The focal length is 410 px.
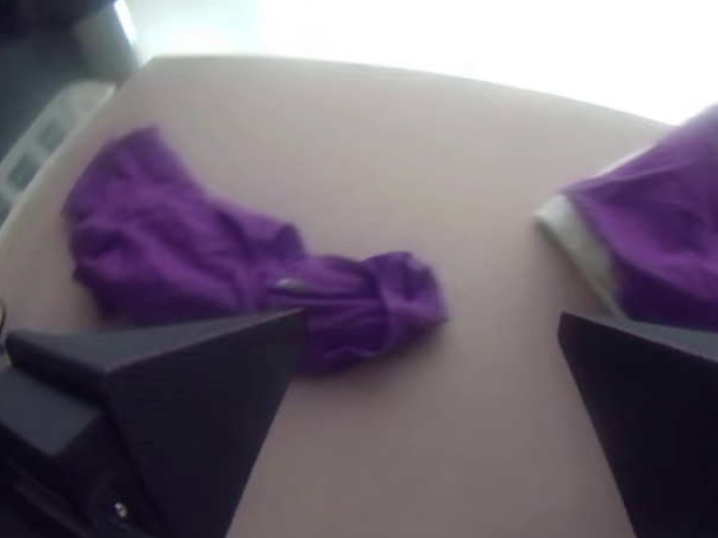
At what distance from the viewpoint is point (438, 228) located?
381 mm

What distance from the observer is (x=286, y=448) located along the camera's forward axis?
0.309 metres

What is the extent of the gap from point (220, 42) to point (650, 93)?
3.023 feet

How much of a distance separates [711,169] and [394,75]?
1.414 ft

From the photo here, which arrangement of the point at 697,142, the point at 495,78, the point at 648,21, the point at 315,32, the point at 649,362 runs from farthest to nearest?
1. the point at 315,32
2. the point at 495,78
3. the point at 648,21
4. the point at 697,142
5. the point at 649,362

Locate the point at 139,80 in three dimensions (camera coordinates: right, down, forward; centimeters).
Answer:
(-51.5, -39.0, 73.6)

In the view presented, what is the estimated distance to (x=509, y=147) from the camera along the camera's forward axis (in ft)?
1.354

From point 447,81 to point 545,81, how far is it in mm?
193

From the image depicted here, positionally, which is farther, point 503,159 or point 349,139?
point 349,139

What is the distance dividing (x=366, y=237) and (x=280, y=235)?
83 millimetres

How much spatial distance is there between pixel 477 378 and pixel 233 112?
1.649ft

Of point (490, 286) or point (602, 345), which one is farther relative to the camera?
point (490, 286)

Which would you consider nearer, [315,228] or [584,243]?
[584,243]

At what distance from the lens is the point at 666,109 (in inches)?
18.12

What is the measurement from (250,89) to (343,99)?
0.176m

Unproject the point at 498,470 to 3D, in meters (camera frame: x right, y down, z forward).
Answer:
(0.096, 0.155, 0.263)

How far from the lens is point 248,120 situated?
0.540m

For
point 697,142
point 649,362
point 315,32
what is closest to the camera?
point 649,362

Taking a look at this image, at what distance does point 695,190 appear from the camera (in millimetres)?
223

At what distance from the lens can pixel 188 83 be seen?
0.654 m

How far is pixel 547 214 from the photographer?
344 mm

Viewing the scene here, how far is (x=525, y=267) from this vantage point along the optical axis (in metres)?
0.340

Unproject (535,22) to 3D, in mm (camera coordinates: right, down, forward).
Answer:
(248, -362, 471)
